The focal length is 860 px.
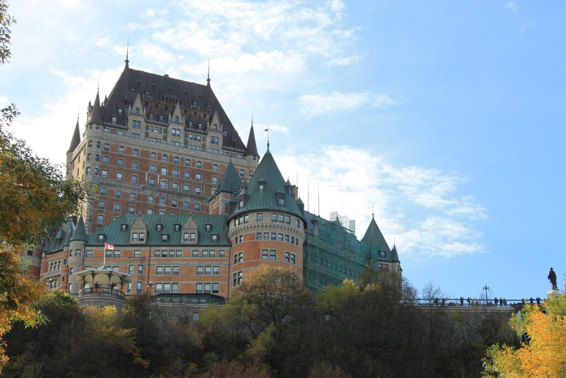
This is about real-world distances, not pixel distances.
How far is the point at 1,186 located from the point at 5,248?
4.15m

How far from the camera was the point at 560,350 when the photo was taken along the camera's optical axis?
62594mm

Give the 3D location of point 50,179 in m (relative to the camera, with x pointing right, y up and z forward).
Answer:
(-10.39, 0.42, 38.31)

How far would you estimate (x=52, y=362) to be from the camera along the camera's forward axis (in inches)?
3115

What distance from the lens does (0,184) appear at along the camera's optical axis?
31.3 meters

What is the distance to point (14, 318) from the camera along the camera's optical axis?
33.9 meters

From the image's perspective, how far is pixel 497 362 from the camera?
6712cm

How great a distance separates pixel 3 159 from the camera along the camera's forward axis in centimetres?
3216

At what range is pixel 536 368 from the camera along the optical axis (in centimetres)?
6350

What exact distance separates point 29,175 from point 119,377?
5046 cm

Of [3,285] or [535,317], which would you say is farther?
[535,317]

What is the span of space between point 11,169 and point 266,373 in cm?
5092

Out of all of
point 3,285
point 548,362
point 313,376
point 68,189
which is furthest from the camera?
point 313,376

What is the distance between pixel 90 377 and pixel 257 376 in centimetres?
1511

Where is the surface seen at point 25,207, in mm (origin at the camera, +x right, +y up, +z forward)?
(-9601, -701, 31969)

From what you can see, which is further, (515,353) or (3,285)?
(515,353)

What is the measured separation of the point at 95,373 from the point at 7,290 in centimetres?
4901

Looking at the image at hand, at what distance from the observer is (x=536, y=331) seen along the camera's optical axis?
2608 inches

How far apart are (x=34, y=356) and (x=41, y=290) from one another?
161 ft

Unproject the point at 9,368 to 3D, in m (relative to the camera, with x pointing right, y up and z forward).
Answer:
(-24.69, -16.17, 77.38)

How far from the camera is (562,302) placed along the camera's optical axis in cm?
7312

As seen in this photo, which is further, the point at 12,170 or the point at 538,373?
the point at 538,373

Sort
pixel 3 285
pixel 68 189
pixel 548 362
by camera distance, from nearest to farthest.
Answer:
pixel 3 285
pixel 68 189
pixel 548 362
